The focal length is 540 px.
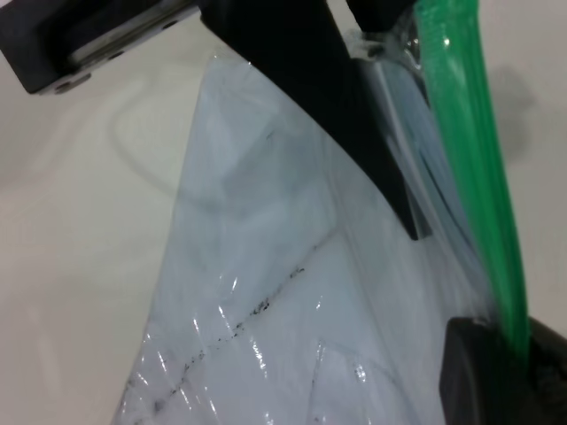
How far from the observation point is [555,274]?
0.781 feet

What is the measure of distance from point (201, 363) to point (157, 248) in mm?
68

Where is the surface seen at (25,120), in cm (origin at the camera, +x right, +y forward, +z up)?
(-16.2, 34.7, 6.2)

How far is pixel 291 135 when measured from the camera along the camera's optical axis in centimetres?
29.2

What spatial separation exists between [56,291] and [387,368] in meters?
0.188

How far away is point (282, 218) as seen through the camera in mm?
282

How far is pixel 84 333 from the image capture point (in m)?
0.297

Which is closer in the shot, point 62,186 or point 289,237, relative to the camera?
point 289,237

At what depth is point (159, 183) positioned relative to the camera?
0.308 m

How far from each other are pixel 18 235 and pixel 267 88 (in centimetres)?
17.3

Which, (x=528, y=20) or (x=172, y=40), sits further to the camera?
(x=172, y=40)

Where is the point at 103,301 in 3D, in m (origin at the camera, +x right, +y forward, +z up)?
(-0.097, 0.299, -0.047)

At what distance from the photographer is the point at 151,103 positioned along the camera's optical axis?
32.3cm

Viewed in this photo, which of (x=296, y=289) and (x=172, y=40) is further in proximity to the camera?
(x=172, y=40)

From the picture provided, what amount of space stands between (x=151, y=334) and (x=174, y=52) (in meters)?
0.167

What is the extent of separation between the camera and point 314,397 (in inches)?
10.04

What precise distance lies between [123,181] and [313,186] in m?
0.114

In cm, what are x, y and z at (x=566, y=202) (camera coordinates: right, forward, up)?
(12.9, 24.4, 0.7)

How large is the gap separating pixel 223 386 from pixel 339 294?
0.243ft

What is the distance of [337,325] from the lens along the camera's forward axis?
0.260 meters

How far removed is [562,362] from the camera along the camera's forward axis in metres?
0.102
